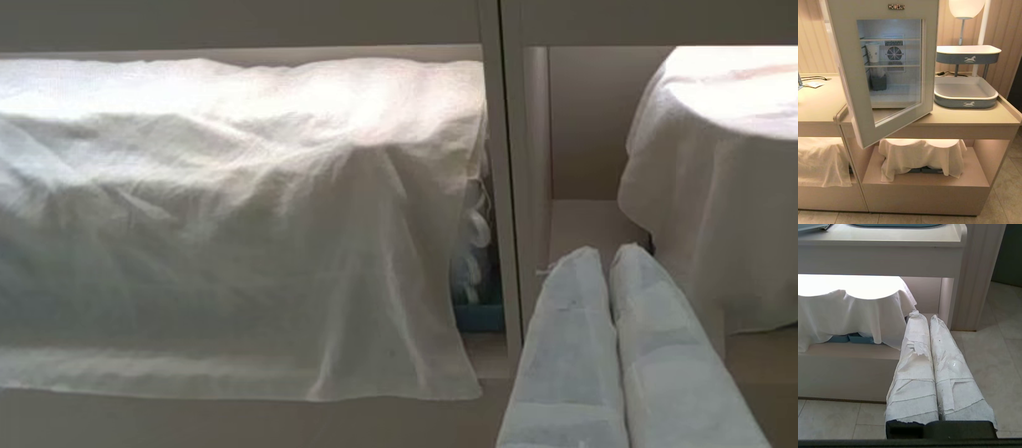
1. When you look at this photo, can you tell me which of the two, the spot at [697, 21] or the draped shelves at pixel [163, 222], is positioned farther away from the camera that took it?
The draped shelves at pixel [163, 222].
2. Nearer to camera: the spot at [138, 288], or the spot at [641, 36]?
The spot at [641, 36].
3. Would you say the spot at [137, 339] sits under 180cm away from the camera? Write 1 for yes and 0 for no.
1
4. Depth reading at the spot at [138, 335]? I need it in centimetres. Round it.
100cm.
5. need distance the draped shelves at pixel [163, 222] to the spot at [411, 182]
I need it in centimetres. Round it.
28cm.
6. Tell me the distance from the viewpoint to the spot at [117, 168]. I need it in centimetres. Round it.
99cm.
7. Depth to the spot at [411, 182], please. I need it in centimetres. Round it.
88cm.
